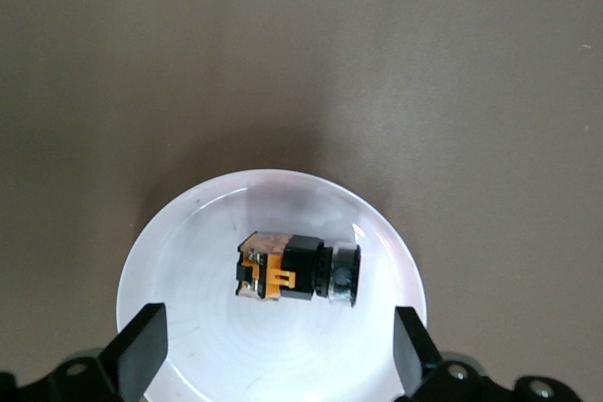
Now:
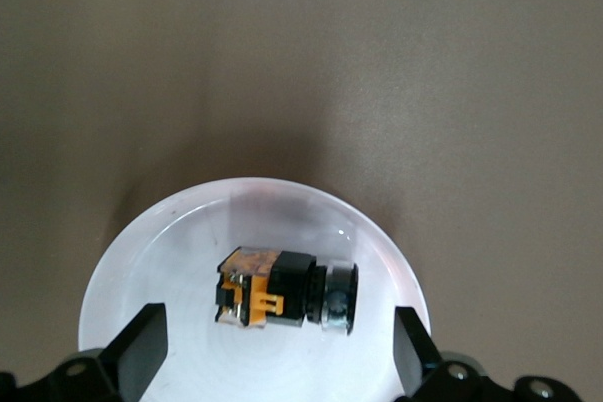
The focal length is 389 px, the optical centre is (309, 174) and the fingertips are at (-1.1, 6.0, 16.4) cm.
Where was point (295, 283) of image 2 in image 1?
[305, 261]
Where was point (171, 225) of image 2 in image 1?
[195, 213]
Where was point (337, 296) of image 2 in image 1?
[342, 272]
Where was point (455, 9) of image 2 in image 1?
[446, 19]
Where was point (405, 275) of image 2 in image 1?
[404, 257]
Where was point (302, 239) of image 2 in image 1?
[311, 224]
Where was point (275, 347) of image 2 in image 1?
[288, 320]
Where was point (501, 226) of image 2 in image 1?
[490, 213]
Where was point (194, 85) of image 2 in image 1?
[212, 87]
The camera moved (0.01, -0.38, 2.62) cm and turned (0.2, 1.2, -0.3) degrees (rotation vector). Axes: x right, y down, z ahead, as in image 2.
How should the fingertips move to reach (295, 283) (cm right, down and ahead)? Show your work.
In image 1: (305, 261)
Lens distortion: small
Corrected for the turn = (305, 261) rotated by (-0.2, -1.2, 0.3) degrees = (296, 262)
Shift in y = 262 - 283 = -21 px
Pixels from centre = 262 - 174 = 88 px
Depth = (focal length × move down - pixels from centre × move ahead) / shift = (389 × (-0.38) - 88 × 2.62) / (-21) = (-147.82 - 230.56) / (-21) = -378.38 / (-21) = 18.0 cm
Right of the camera = (x - centre x) × depth / focal length = (295 - 309) × 18.0 / 389 = -0.6 cm
Down from the camera = (y - centre y) × depth / focal length = (283 - 174) × 18.0 / 389 = 5.0 cm
Offset = (right, down, depth) - fingertips = (-0.6, 5.0, 18.0) - (-1.1, 6.0, 16.4) = (0.5, -1.0, 1.6) cm
Between the fingers? no
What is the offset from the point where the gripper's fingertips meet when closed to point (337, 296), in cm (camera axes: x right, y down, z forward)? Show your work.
In image 1: (342, 272)
Lens distortion: small
Corrected for the turn = (342, 272) rotated by (-0.2, -1.2, 0.3) degrees = (333, 273)
Shift in y = 273 - 296 = -23 px
Pixels from centre = 273 - 174 = 99 px
Depth = (focal length × move down - pixels from centre × move ahead) / shift = (389 × (-0.38) - 99 × 2.62) / (-23) = (-147.82 - 259.38) / (-23) = -407.2 / (-23) = 17.7 cm
Right of the camera = (x - centre x) × depth / focal length = (337 - 309) × 17.7 / 389 = 1.3 cm
Down from the camera = (y - centre y) × depth / focal length = (296 - 174) × 17.7 / 389 = 5.6 cm
Offset = (right, down, depth) - fingertips = (1.3, 5.6, 17.7) - (-1.1, 6.0, 16.4) = (2.4, -0.4, 1.3) cm
Between the fingers? maybe
